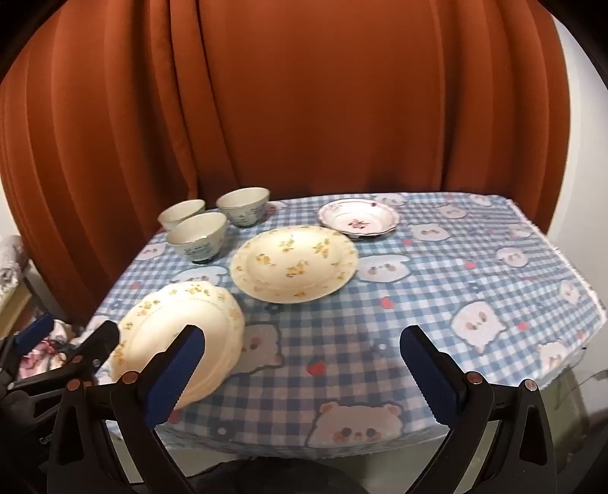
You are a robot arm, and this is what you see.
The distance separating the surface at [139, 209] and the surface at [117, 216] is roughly 0.11 metres.
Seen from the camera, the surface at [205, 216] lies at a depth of 0.46 metres.
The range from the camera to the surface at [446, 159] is 0.58 metres.
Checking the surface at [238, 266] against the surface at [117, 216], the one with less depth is the surface at [238, 266].
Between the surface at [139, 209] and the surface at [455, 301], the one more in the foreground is the surface at [455, 301].
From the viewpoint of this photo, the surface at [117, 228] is 0.60 metres away.
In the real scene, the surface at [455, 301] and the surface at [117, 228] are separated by 0.92 metres, point to point.
